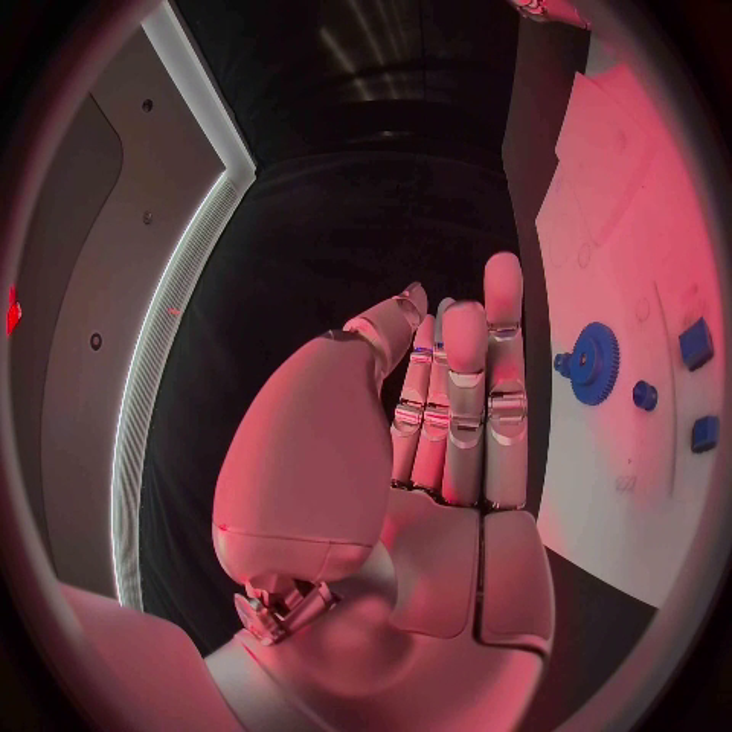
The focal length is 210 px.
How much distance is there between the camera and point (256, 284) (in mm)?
873

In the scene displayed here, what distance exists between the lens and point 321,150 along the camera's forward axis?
1.119 metres

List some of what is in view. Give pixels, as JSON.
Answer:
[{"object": "gear", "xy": [590, 362]}]

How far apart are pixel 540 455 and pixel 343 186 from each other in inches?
45.79

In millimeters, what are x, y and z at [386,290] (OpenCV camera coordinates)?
(61, -209, 682)

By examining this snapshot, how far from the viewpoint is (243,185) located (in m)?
1.271

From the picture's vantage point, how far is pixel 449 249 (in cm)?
66.7

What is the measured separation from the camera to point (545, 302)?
238 mm

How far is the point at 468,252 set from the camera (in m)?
0.643

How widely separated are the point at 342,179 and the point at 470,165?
2.205 feet

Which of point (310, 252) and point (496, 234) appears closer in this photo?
point (496, 234)

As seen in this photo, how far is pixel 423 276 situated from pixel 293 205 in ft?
2.797

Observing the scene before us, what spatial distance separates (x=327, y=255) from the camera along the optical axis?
0.800 meters

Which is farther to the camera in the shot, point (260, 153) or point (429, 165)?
point (260, 153)

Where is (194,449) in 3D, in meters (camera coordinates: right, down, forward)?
(-0.796, 0.299, 0.719)

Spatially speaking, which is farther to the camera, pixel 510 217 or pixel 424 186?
pixel 424 186

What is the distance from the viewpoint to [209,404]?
75.4 centimetres

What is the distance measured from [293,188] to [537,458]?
1.479 metres
